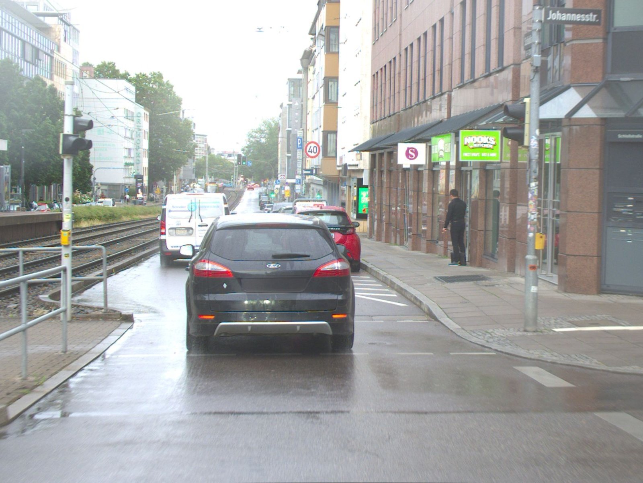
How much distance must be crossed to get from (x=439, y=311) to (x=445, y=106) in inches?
731

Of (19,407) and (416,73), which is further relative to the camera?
(416,73)

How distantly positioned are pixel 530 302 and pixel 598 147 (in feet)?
9.31

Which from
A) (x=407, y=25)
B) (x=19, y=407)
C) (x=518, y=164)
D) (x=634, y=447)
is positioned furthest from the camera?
(x=407, y=25)

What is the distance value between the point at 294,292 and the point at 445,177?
25386 millimetres

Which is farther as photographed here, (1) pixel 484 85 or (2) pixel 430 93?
(2) pixel 430 93

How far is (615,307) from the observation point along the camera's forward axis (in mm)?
18822

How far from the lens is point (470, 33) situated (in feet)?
109

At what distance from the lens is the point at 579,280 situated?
69.6ft

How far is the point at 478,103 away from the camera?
31658mm

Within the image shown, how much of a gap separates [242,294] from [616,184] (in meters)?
9.01

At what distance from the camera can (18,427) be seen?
9806mm

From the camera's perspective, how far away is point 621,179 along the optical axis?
820 inches

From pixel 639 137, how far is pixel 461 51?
48.4 feet

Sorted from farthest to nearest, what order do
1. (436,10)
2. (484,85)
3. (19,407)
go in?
(436,10) > (484,85) > (19,407)

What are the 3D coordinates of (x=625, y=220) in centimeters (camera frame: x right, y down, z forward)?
(458, -31, 2068)

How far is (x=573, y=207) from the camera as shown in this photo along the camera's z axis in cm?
2177

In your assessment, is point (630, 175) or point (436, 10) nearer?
point (630, 175)

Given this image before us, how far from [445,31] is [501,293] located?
18626 millimetres

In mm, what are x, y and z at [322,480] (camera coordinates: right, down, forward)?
(9, 1356, 7888)

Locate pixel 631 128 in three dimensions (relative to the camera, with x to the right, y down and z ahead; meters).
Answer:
(4.66, -1.68, 20.59)

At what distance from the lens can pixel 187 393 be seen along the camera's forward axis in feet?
37.2

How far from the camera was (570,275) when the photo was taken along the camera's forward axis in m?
22.2
